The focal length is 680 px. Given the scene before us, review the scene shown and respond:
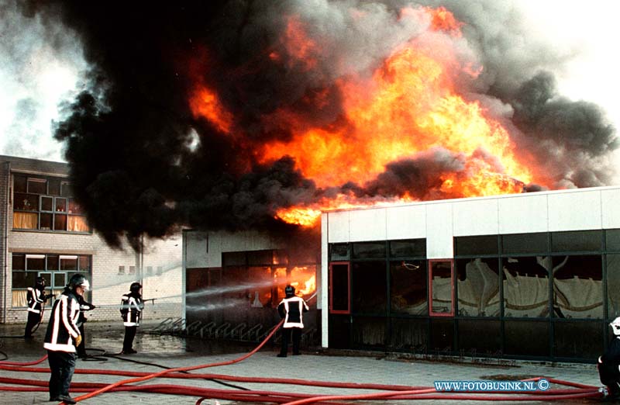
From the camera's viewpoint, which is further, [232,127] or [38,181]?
[38,181]

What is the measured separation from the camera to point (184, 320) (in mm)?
22891

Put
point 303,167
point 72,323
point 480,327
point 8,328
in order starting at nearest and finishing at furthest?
point 72,323 < point 480,327 < point 303,167 < point 8,328

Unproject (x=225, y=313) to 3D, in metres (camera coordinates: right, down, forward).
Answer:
(-2.68, 3.52, 21.69)

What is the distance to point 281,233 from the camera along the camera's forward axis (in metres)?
19.9

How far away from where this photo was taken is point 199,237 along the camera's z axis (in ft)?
74.8

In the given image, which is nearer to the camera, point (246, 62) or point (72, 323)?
point (72, 323)

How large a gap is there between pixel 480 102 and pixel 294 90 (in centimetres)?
646

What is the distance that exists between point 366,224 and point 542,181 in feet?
41.9

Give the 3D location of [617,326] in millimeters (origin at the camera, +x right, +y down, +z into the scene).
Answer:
(4294, 1727, 9500)

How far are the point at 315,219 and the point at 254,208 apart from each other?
68.5 inches

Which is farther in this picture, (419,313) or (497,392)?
(419,313)

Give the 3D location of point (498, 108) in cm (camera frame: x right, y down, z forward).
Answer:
(647, -323, 2330)

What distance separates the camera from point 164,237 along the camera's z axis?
23.1 metres

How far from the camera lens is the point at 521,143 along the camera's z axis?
26.4 m

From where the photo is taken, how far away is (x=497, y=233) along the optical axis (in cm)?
1480

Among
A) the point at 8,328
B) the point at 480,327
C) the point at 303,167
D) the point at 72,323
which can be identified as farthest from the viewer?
the point at 8,328

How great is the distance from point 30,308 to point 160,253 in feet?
40.8

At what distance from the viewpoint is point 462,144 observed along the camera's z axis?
20641mm

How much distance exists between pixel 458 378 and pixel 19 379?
299 inches

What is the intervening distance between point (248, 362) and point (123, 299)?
3834mm

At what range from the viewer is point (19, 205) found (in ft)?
94.9

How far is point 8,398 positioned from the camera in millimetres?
10047
